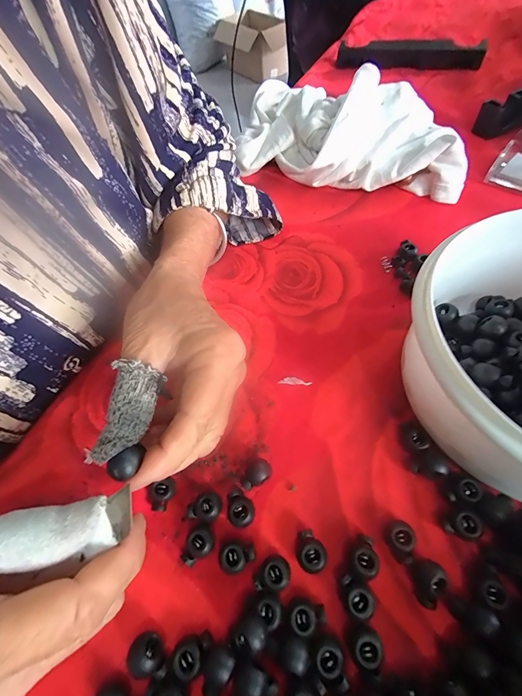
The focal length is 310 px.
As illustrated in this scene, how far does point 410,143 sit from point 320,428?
0.956ft

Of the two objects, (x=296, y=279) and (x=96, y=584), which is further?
(x=296, y=279)

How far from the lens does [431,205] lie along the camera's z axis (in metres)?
0.299

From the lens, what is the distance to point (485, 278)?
0.218m

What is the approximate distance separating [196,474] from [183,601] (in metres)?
0.062

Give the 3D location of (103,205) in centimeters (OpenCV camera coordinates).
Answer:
(-10.1, -9.1, 19.8)

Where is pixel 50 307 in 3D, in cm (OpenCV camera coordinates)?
(-12.9, -2.5, 18.9)

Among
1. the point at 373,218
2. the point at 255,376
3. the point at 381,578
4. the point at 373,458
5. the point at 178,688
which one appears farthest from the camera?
the point at 373,218

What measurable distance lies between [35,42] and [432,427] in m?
0.279

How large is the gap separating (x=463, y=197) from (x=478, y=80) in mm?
244

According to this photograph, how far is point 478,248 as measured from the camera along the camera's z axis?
19.9cm

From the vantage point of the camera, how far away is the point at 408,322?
9.19 inches

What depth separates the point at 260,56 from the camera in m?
1.392

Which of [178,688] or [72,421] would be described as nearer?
[178,688]

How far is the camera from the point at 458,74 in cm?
42.2

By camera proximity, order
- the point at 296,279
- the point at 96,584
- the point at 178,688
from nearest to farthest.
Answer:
the point at 96,584, the point at 178,688, the point at 296,279

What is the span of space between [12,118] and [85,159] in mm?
36

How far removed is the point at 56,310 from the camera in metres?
0.193

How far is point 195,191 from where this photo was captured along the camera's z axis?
0.791 feet

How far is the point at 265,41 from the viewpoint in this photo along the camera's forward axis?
1371 millimetres

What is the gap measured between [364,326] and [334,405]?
0.229 feet

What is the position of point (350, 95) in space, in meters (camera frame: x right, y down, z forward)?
(0.085, -0.238, 0.291)
